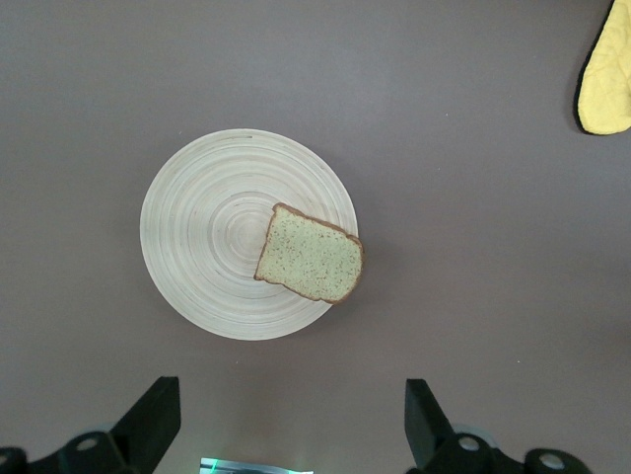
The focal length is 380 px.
The plate @ column 209, row 202 is the target. How far do I shift sideways and vertically to align? Round it. Answer: Left 14 cm; up 8 cm.
From fingertips to the bread @ column 310, row 257, what's the distance? Round it. Answer: ~37 cm.
What's the approach distance from the fingertips to the plate @ column 209, row 202? Round it. Answer: ~38 cm.
